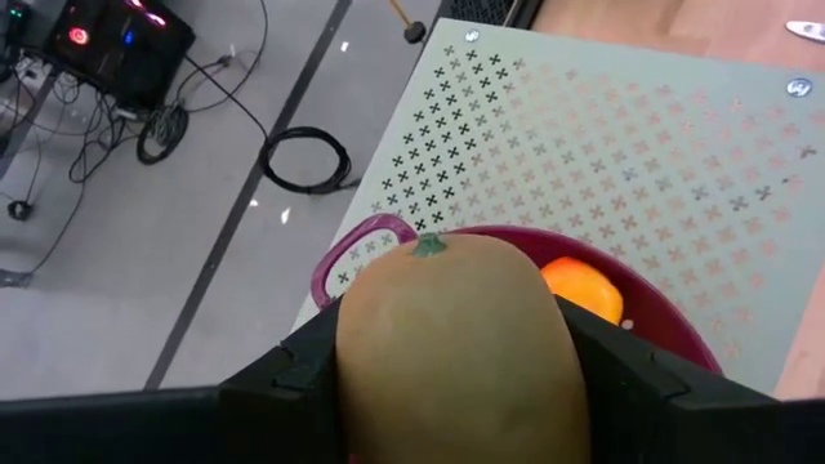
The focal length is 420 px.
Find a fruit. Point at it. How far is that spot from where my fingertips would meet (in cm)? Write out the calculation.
Where the fingertips would meet: at (454, 308), depth ≈ 11.0 cm
Fruit: at (462, 382), depth ≈ 6.8 cm
Forward = object depth − fingertip depth = 6.8 − 11.0 = -4.2 cm
Right of the fingertips ≈ -0.3 cm
Down from the fingertips ≈ 0.5 cm
Straight-line distance = √(forward² + right² + down²) = √((-4.2)² + (-0.3)² + 0.5²) = 4.2 cm
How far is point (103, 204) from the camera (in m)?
1.987
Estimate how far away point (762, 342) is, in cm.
17.5
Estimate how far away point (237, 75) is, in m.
1.857
